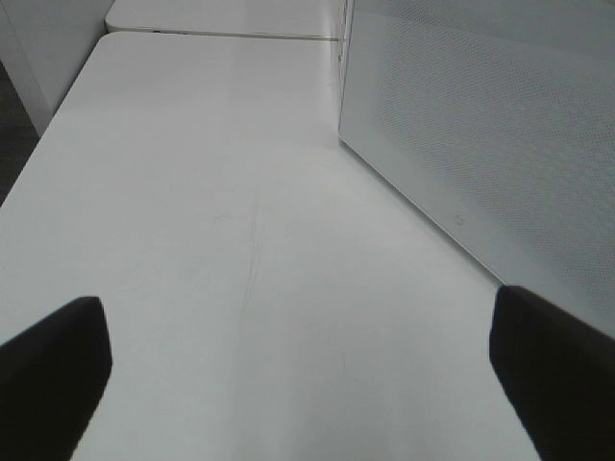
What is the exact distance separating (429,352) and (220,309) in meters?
0.172

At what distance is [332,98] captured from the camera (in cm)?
60.0

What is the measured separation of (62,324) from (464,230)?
0.375 metres

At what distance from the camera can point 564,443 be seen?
0.308ft

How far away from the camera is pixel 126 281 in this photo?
412 mm

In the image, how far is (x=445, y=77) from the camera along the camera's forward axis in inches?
14.44

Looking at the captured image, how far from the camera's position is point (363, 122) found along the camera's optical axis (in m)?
0.482

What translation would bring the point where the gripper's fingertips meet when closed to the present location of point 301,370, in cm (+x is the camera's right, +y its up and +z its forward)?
(-0.3, -9.1, 24.3)

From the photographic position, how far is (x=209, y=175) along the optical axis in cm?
50.3

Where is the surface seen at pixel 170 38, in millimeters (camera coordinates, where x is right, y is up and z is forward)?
(-195, 246, 688)

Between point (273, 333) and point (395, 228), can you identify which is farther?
point (395, 228)

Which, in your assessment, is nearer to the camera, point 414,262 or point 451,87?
point 451,87

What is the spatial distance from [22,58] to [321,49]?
1.220 feet

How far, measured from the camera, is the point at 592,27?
26.3cm

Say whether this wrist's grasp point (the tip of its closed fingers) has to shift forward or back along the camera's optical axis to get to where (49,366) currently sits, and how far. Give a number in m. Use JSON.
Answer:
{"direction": "back", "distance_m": 0.026}

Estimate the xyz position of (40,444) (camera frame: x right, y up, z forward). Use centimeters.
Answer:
(-5.1, -4.5, 9.2)

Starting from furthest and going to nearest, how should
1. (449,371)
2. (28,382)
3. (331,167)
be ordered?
(331,167)
(449,371)
(28,382)

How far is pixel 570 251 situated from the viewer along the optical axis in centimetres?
33.7

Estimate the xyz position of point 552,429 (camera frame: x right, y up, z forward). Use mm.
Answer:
(51, -45, 98)

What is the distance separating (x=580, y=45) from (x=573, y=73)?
0.017 metres

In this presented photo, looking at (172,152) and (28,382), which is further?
(172,152)

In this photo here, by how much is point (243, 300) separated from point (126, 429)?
0.414ft

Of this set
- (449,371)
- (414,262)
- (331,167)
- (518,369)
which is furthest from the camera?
(331,167)

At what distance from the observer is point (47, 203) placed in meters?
0.470

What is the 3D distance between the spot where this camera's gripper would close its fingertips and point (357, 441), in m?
0.248

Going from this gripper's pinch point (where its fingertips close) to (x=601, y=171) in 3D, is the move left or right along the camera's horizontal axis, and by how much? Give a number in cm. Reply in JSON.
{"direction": "right", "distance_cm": 18.1}

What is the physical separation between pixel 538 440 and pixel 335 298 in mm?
305
